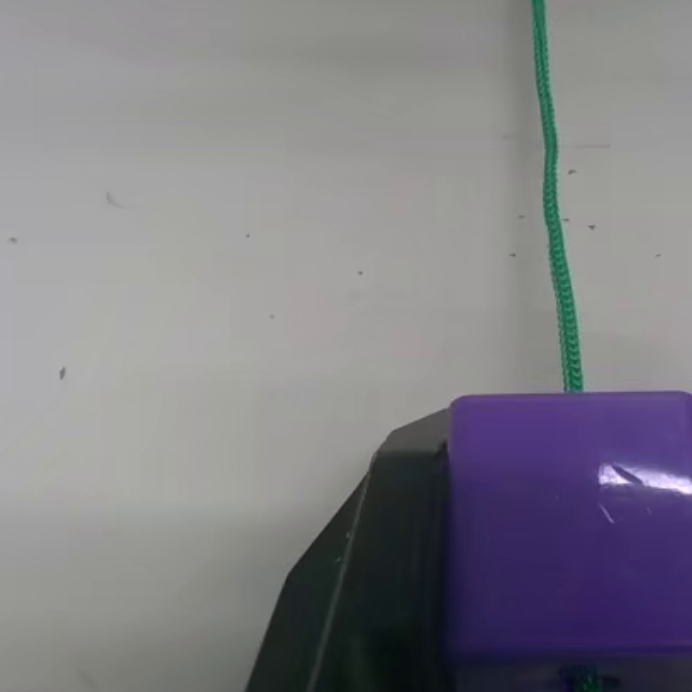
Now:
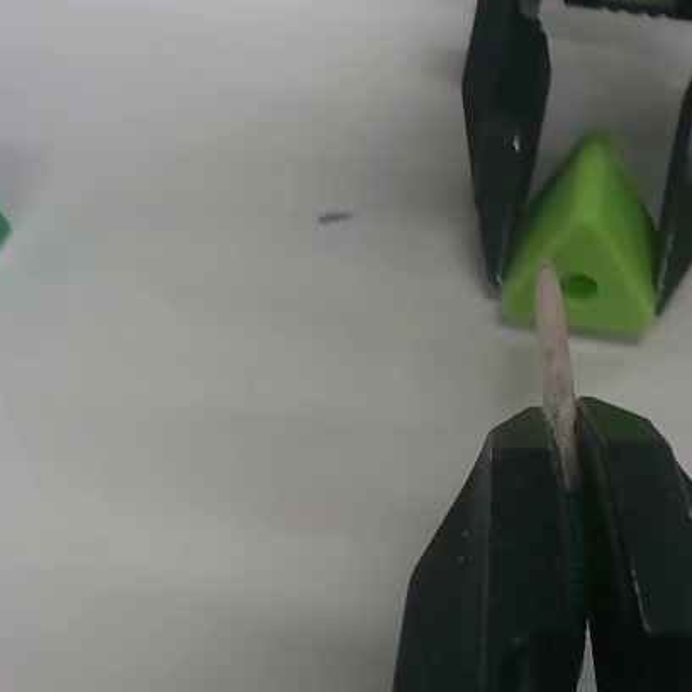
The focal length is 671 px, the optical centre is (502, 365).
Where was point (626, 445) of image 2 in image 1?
on the gripper
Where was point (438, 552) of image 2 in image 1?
on the gripper
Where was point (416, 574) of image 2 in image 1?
on the gripper
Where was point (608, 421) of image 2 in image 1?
on the gripper
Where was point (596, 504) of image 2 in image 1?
on the gripper
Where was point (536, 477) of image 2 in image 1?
on the gripper
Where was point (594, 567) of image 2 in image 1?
on the gripper
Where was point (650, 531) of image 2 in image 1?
on the gripper
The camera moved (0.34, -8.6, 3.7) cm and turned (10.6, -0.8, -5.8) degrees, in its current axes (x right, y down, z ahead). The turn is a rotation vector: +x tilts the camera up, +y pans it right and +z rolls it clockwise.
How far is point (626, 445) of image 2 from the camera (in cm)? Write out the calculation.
Same point in image 1: it moves with the camera, so can't triangulate
Estimated depth ≈ 7.6 cm
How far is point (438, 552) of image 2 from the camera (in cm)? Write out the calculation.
Same point in image 1: it moves with the camera, so can't triangulate
Estimated depth ≈ 6.8 cm
